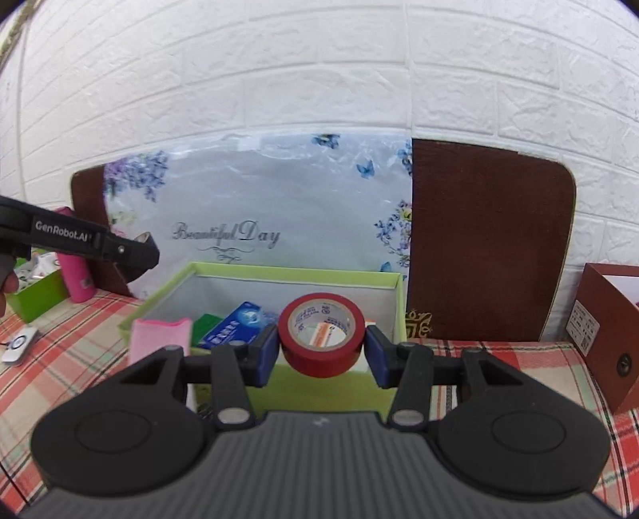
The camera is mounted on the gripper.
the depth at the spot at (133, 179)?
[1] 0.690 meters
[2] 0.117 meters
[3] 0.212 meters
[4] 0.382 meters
[4]
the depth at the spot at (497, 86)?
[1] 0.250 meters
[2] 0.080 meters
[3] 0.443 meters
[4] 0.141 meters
[1]
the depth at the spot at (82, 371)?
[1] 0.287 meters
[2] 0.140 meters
[1]
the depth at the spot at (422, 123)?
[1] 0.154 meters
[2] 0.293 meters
[2]
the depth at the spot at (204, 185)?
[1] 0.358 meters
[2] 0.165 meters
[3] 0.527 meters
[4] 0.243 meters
[1]
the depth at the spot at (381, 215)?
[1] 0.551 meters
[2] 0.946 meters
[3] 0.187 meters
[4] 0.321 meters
[4]
